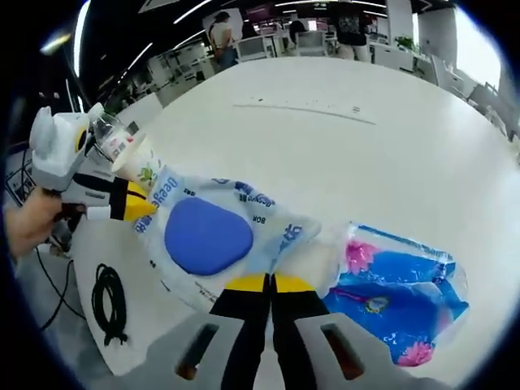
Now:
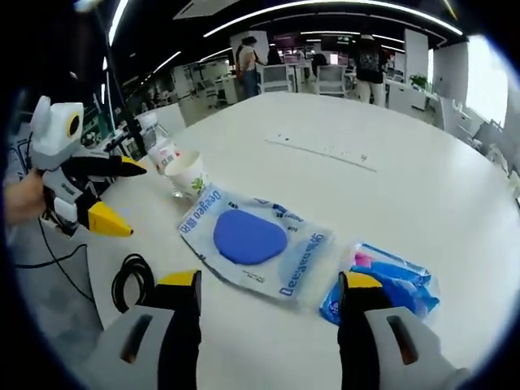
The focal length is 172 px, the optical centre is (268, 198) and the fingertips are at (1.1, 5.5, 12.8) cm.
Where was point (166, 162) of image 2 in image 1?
[117, 153]
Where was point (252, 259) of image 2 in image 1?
[207, 268]
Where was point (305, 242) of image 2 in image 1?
[278, 240]
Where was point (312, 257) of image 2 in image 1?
[285, 260]
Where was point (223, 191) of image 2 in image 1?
[179, 176]
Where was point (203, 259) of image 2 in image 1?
[155, 268]
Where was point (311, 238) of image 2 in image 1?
[285, 233]
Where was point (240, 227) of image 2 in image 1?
[193, 222]
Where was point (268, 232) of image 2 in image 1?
[228, 226]
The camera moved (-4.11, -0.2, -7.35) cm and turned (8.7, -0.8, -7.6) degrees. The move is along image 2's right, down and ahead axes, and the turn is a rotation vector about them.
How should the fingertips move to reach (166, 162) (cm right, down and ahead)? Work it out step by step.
Match in image 1: (117, 153)
Lens distortion: too large to triangulate
Depth ≈ 26.7 cm
Right of the camera ≈ -18.4 cm
Down from the camera ≈ -6.4 cm
From the fingertips = (right, down, depth) − fingertips = (-18.4, -6.4, 26.7) − (1.1, 5.5, 12.8) = (-19.5, -11.9, 13.9) cm
Between the fingers? no
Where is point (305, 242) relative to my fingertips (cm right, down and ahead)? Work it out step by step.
Match in image 1: (278, 240)
Lens distortion: small
Corrected for the turn = (278, 240) rotated by (-8.7, 0.8, 7.6) degrees = (273, 270)
Shift in x = 273 − 305 = -32 px
Pixels from centre = 273 − 268 = 5 px
Depth = (focal length × move right − pixels from centre × move ahead) / shift = (172 × (-4.11) − 5 × (-7.35)) / (-32) = (-706.92 − (-36.75)) / (-32) = -670.17 / (-32) = 20.9 cm
Right of the camera ≈ 4.8 cm
Down from the camera ≈ 5.6 cm
From the fingertips = (right, down, depth) − fingertips = (4.8, 5.6, 20.9) − (1.1, 5.5, 12.8) = (3.7, 0.1, 8.1) cm
Between the fingers? no
